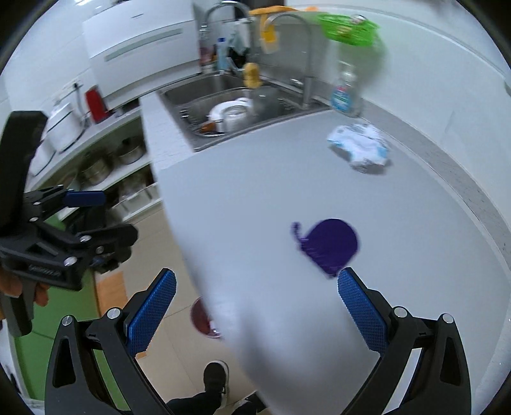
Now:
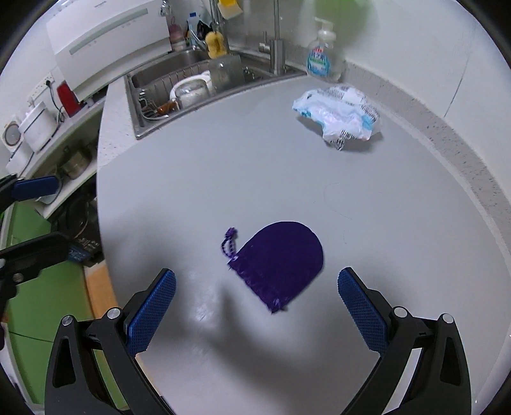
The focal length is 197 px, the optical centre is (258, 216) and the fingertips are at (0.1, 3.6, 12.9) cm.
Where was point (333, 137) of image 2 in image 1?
[358, 163]
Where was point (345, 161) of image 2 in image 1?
[367, 180]
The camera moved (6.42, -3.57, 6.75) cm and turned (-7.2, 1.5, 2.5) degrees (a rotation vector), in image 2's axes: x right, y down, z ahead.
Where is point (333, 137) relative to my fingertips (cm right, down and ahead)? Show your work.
Match in image 1: (358, 163)
Lens distortion: too large to triangulate
Depth by eye ≈ 21.2 cm
Right of the camera ≈ 9.2 cm
Down from the camera ≈ -9.6 cm
From the fingertips = (right, down, depth) − fingertips = (9.2, -9.6, 21.2) − (0.1, 3.6, 12.9) = (9.1, -13.2, 8.3) cm
Between the fingers? no
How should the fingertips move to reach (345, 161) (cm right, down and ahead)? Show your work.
Match in image 1: (367, 180)
Lens distortion: too large to triangulate
Depth by eye ≈ 21.9 cm
Right of the camera ≈ 10.8 cm
Down from the camera ≈ -6.8 cm
From the fingertips = (right, down, depth) − fingertips = (10.8, -6.8, 21.9) − (0.1, 3.6, 12.9) = (10.7, -10.4, 9.0) cm
Between the fingers? no
